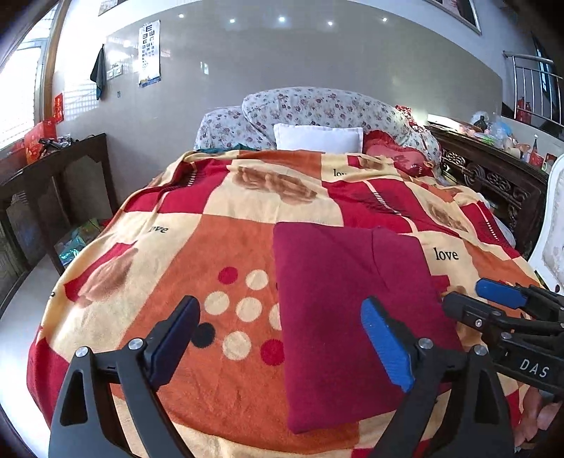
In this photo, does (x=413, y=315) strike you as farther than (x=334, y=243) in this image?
No

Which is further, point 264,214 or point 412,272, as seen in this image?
point 264,214

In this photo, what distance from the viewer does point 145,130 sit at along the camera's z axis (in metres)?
1.18

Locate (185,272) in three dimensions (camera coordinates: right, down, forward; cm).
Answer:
(-13.4, 5.0, 28.4)

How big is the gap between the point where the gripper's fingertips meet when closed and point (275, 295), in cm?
14.8

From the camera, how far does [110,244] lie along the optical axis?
1.107 feet

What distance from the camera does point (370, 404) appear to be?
117mm

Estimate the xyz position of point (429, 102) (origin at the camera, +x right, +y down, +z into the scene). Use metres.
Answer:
(1.057, -0.959, 1.041)

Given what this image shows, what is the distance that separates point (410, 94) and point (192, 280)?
1622 mm

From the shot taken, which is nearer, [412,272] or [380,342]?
[380,342]

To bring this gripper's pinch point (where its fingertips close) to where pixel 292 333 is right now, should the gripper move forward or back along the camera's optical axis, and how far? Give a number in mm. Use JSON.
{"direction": "forward", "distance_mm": 44}

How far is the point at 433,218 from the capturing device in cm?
43.5

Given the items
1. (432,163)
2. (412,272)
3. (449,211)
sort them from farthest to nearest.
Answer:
1. (432,163)
2. (449,211)
3. (412,272)

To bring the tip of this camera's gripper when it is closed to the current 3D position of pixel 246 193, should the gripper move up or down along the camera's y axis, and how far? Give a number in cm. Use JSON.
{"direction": "up", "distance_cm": 11.9}

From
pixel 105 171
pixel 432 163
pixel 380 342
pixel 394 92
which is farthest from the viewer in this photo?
pixel 105 171

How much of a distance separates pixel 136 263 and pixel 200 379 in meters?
0.20

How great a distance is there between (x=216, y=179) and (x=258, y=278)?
0.31 meters

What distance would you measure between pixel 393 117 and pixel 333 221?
0.95 metres

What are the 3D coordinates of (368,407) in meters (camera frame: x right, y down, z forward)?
(0.066, 0.128, 0.115)

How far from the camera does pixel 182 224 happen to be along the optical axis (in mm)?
366

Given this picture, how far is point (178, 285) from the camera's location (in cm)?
26.4

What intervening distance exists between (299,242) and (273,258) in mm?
81

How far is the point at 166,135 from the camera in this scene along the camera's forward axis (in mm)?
1215

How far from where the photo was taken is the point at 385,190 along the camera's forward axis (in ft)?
1.64

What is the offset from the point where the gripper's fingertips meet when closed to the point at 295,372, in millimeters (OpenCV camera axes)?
(12, 75, 20)

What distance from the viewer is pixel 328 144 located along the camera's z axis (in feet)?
2.79

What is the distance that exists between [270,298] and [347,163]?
1.636 feet
